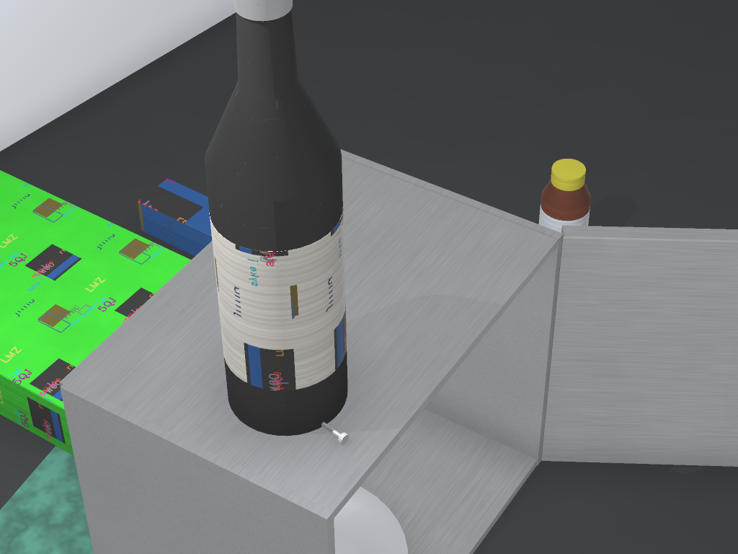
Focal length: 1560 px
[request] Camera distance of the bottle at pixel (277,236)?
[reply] About 0.85m.
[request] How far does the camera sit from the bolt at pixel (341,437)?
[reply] About 0.95m.
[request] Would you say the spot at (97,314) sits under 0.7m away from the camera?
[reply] No.
